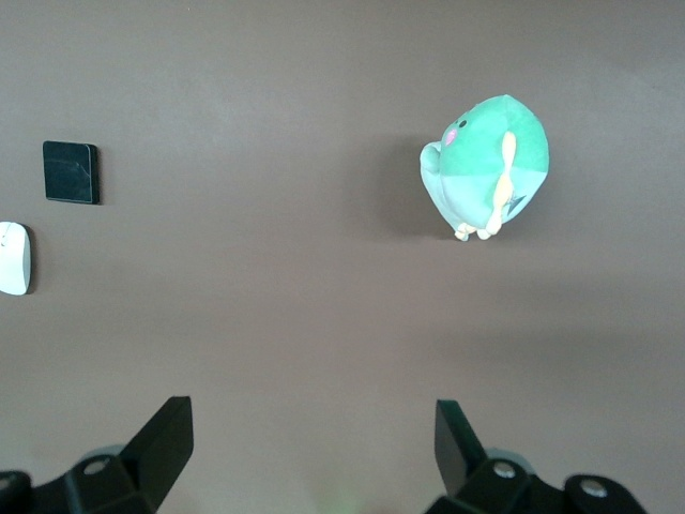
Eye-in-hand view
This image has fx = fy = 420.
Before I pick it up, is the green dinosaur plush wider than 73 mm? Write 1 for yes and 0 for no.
1
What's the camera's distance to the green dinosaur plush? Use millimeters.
382 mm
